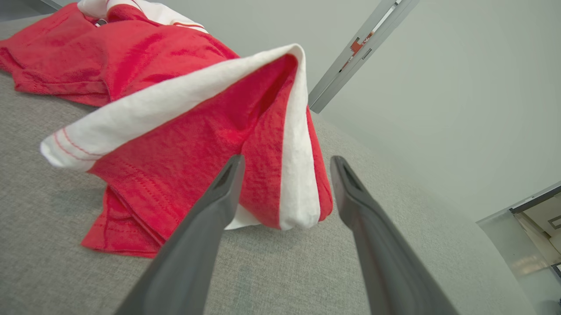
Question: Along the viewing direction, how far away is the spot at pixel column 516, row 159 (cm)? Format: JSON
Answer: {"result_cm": 75.9}

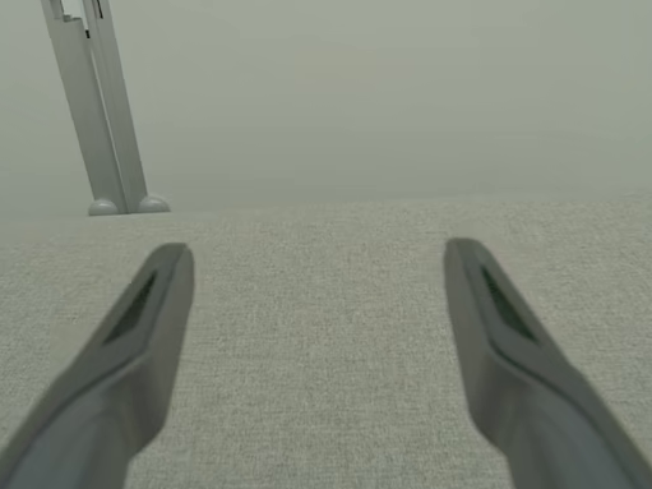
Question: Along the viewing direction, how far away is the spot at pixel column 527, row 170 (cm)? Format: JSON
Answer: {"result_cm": 79.3}

